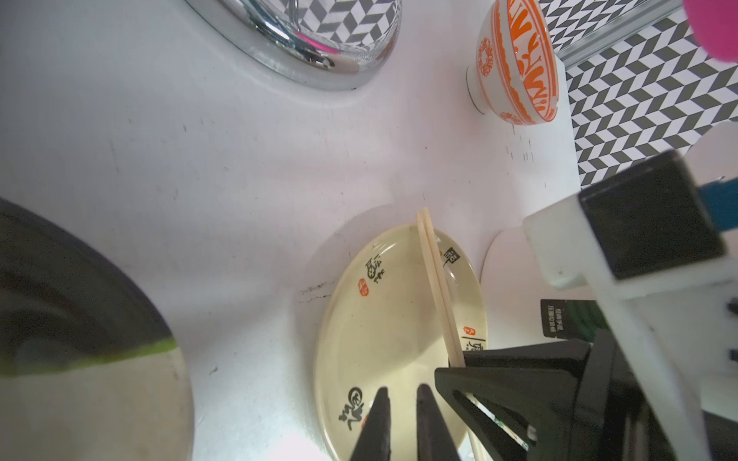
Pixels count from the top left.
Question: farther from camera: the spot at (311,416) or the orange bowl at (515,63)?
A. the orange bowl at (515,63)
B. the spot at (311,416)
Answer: A

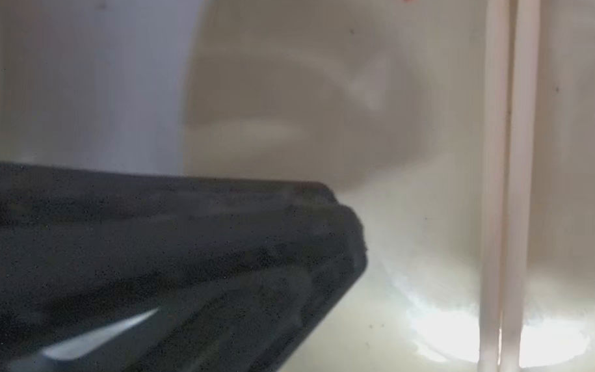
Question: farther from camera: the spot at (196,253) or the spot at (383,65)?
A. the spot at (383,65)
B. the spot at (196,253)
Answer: A

